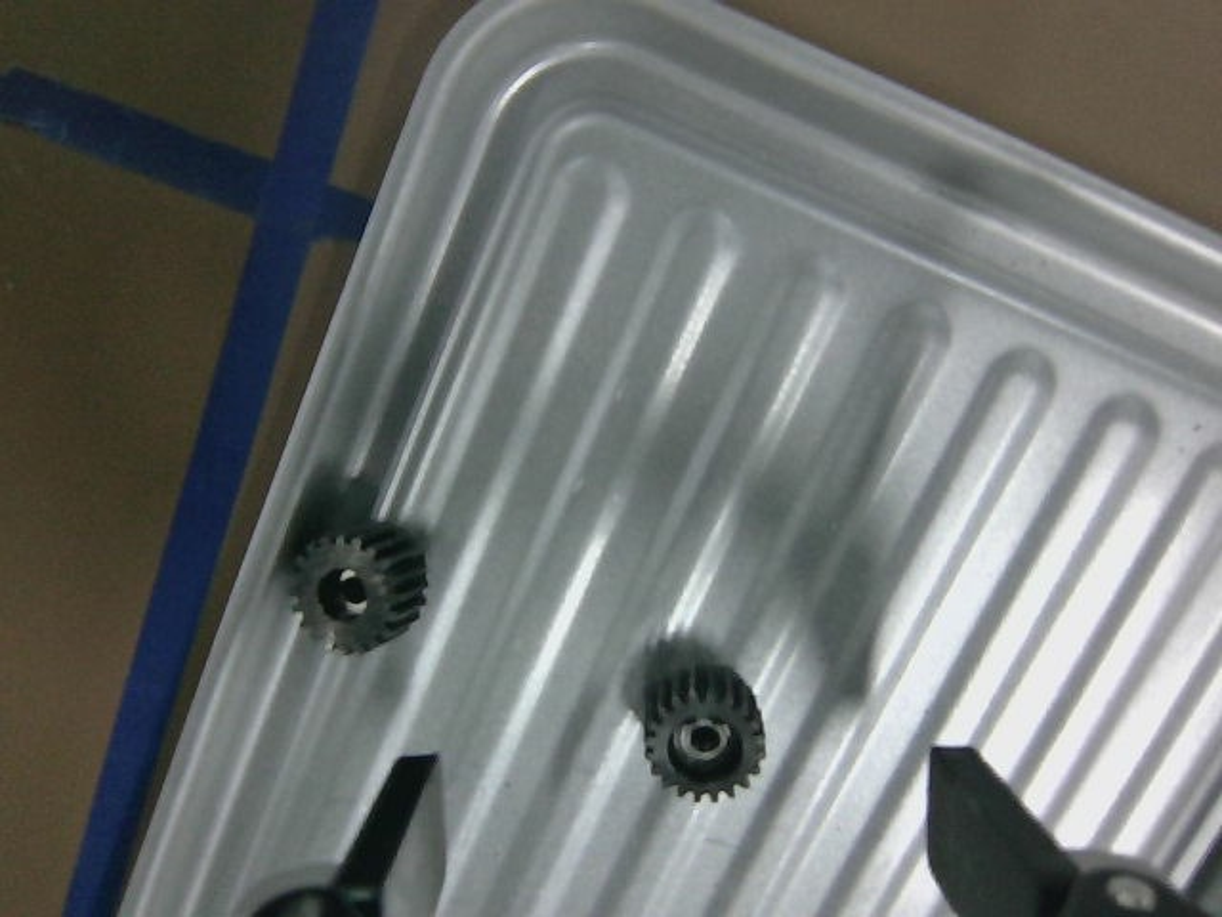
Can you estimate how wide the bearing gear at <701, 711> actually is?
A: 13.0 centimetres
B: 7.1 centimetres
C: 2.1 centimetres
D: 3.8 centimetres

C

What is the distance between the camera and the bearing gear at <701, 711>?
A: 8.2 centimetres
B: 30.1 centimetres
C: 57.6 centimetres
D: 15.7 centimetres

D

